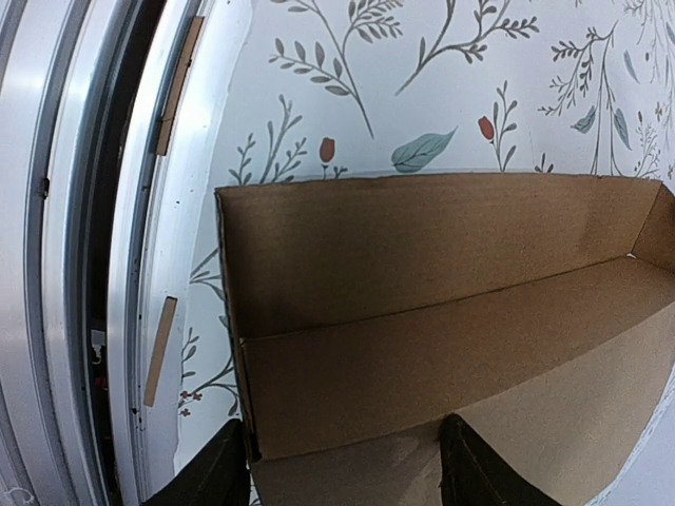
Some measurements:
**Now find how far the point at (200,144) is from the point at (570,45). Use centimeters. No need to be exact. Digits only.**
19

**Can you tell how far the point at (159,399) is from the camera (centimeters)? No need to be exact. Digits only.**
15

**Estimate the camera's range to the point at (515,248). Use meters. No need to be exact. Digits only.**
0.15

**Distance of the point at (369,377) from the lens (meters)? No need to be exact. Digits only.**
0.11

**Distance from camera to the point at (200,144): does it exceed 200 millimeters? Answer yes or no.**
No

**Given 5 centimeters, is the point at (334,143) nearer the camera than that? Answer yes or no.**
No

